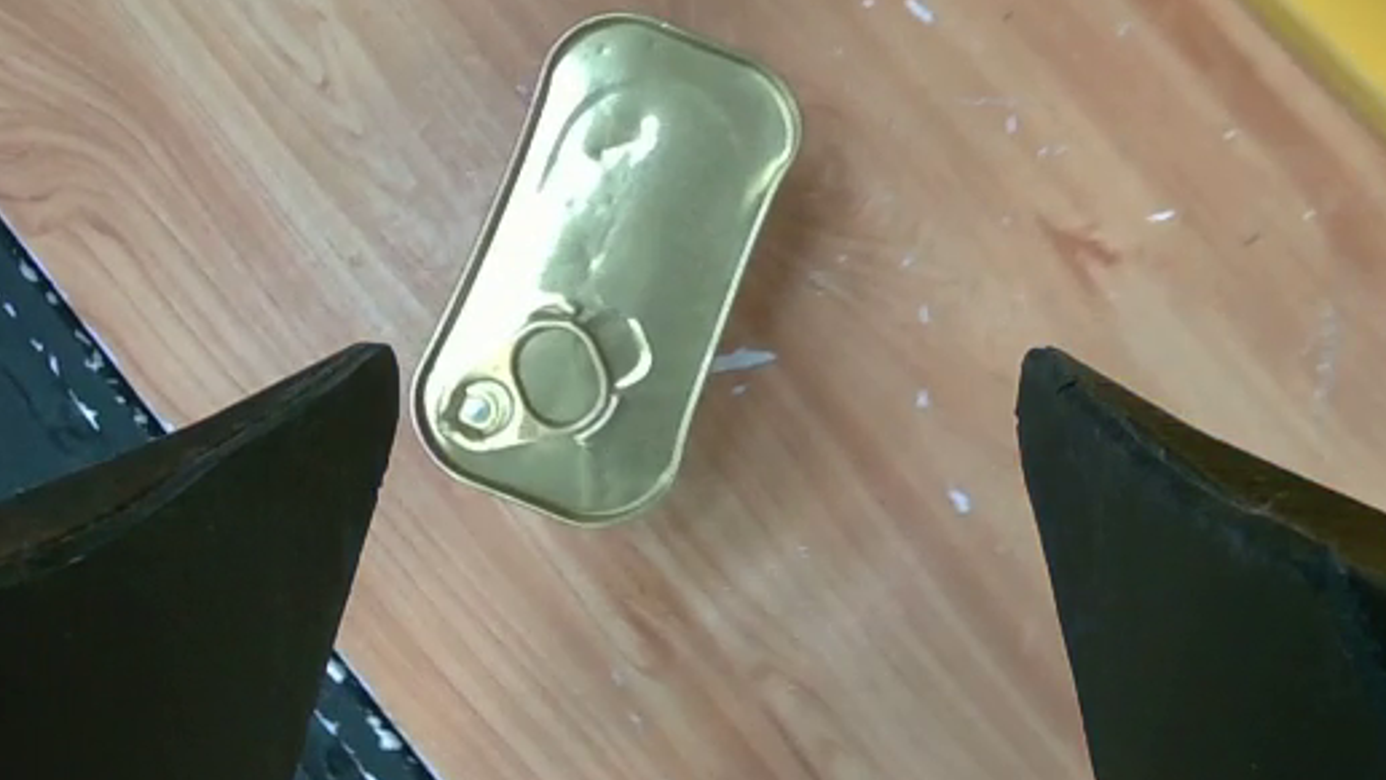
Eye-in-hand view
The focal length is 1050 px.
Actual length of the flat gold-topped tin, please. Give it in cm. Somewhere around 10.0 centimetres.
I'm about to grab the flat gold-topped tin. How wide is it (cm)? Just about 5.3 centimetres.
how far away is the flat gold-topped tin from the camera in this shot
Give it in cm. It's 21.0 centimetres away.
